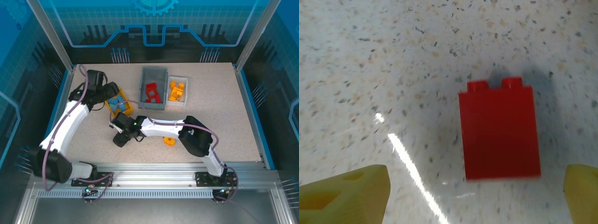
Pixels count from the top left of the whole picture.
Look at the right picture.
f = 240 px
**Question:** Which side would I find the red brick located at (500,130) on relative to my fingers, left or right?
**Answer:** right

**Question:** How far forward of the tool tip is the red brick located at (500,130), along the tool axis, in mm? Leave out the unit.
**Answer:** 16

